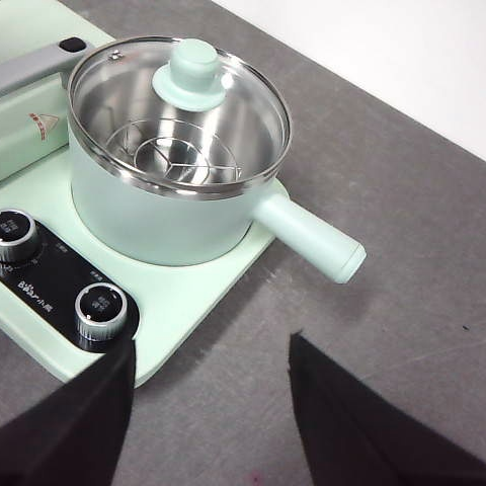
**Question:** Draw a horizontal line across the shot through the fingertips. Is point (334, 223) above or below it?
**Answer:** Above

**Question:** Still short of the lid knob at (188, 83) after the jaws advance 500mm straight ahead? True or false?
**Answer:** False

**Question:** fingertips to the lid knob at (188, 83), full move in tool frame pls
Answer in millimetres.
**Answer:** left 15; up 61; forward 203

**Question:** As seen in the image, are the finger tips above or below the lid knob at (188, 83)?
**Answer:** Below

